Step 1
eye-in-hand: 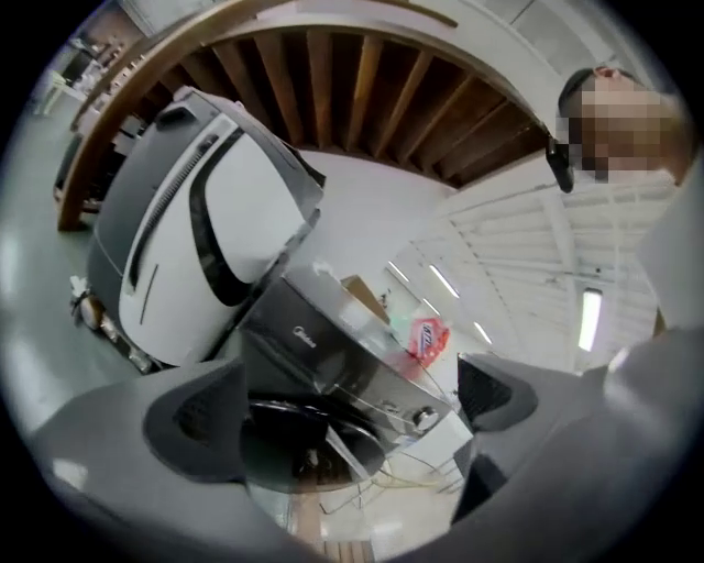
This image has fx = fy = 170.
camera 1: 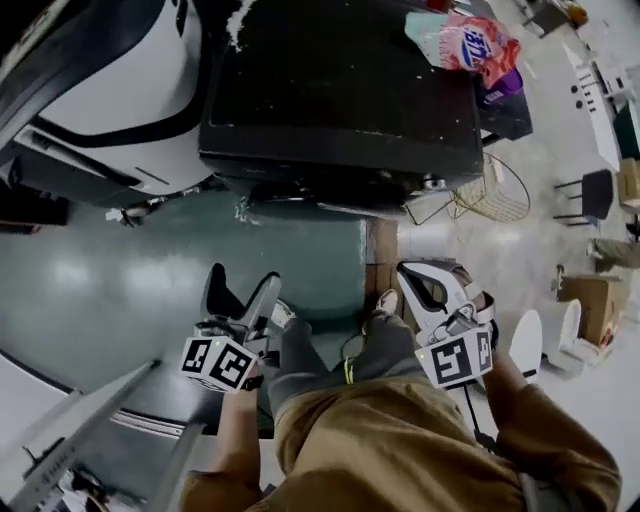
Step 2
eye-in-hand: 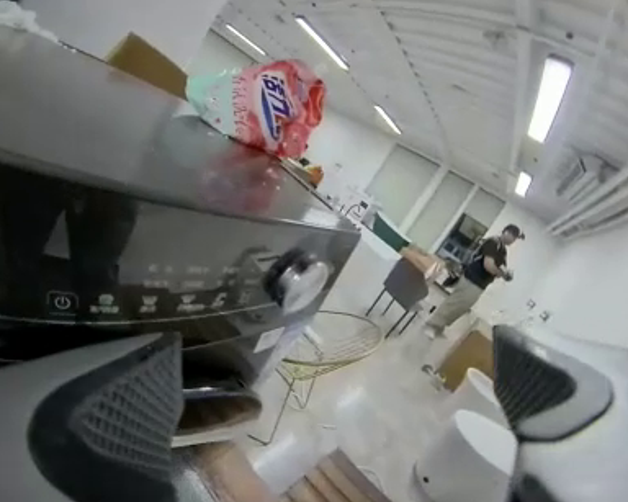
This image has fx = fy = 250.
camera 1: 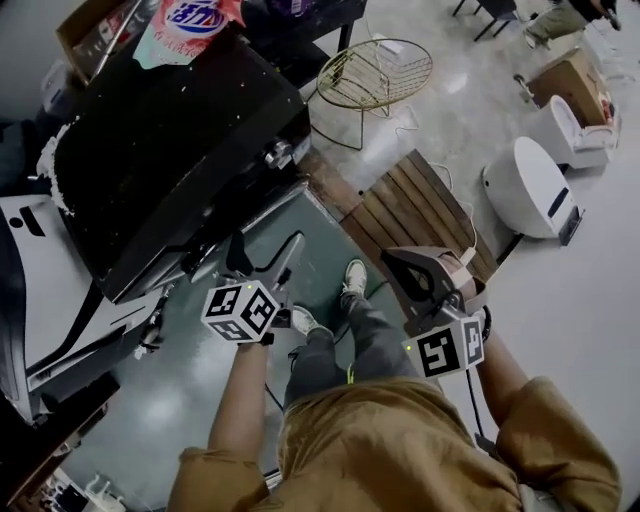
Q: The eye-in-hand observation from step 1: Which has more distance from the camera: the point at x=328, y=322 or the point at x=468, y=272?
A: Probably the point at x=468, y=272.
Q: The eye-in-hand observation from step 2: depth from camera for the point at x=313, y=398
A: Looks like 54.2 in.
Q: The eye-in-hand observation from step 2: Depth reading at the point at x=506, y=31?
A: Somewhere near 36.8 in.
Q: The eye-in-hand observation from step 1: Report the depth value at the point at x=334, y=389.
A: Approximately 11.1 in.
